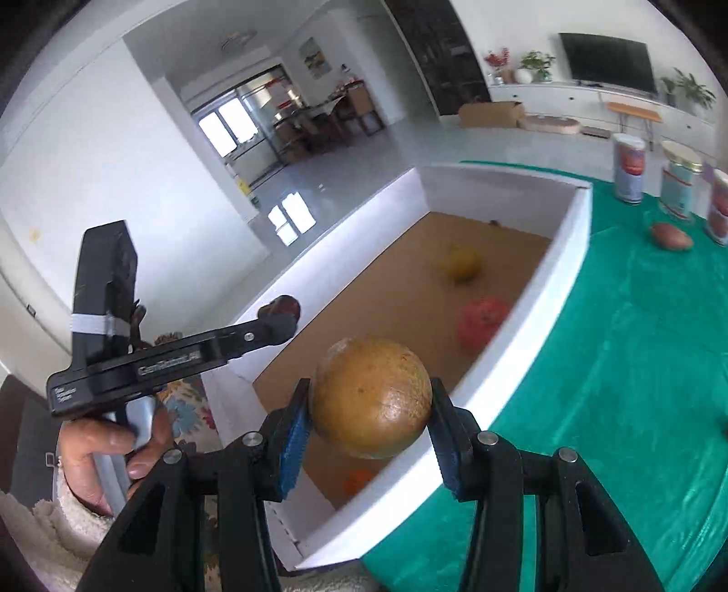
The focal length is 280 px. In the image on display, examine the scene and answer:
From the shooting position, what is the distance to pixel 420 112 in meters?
3.560

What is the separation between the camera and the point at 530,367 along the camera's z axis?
0.243m

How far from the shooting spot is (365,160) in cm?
282.6

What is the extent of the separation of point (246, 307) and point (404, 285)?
0.223 meters

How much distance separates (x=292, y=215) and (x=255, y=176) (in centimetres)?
265.6

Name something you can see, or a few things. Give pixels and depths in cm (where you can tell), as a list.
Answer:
- green tablecloth [637,364]
- sweet potato [671,236]
- round tan-brown fruit [372,397]: 9.0 cm
- mangosteen [283,306]: 18.2 cm

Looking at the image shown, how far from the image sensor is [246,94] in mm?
3534

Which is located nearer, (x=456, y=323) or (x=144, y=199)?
(x=456, y=323)

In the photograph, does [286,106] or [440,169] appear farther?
[286,106]

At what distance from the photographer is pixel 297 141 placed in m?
4.002

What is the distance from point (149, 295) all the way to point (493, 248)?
6.972ft

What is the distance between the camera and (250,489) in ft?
0.178

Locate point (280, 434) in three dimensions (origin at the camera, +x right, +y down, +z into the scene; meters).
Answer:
(-0.028, 0.038, 0.080)

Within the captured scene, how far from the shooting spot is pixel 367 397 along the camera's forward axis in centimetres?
9.0

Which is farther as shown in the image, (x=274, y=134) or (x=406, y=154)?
(x=274, y=134)

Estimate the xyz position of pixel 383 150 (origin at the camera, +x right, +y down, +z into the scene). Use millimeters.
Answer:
(172, -1838, 2793)

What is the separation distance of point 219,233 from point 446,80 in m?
2.922

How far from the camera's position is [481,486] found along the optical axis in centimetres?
6.1
